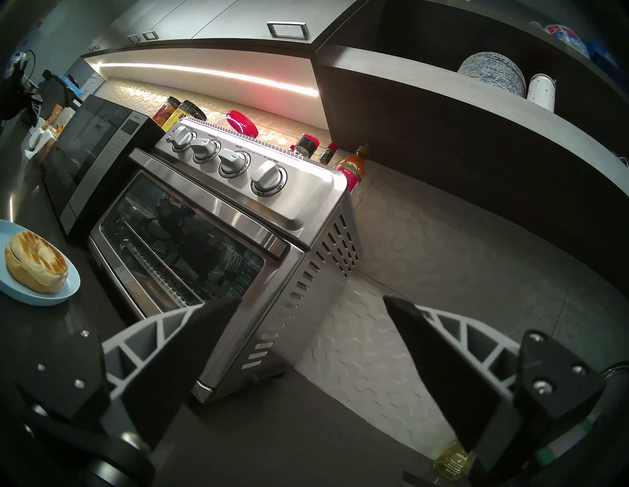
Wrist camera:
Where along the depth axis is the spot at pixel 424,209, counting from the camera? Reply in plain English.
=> That's 0.634 metres.
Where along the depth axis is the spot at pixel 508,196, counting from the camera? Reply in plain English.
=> That's 0.499 metres.
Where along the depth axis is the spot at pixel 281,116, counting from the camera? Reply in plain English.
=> That's 0.869 metres.
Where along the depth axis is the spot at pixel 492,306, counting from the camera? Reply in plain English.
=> That's 0.518 metres.
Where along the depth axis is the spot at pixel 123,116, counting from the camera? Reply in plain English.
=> That's 0.462 metres.
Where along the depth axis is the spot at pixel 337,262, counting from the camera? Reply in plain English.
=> That's 0.407 metres.
